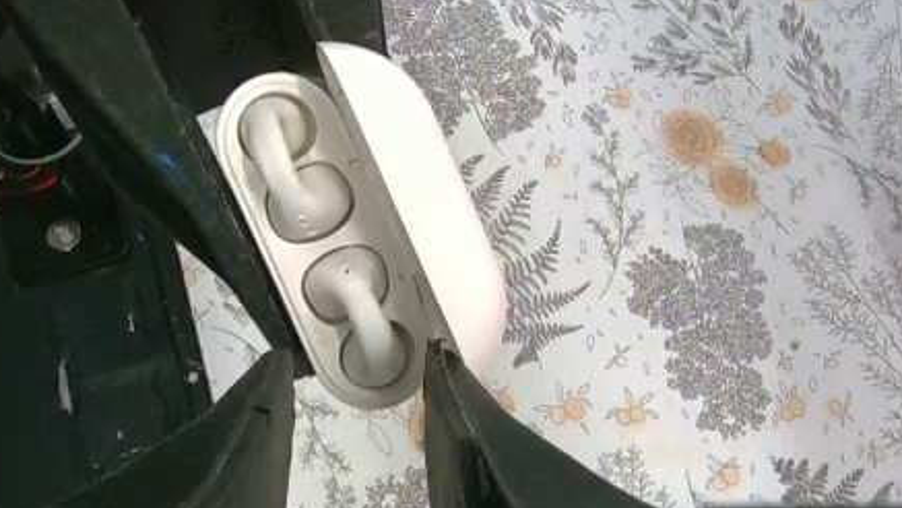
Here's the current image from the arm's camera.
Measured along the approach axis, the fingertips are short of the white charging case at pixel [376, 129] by 2.2 cm.
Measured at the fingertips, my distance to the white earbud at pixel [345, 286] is 1.5 cm.
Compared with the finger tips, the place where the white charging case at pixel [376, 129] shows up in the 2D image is higher.
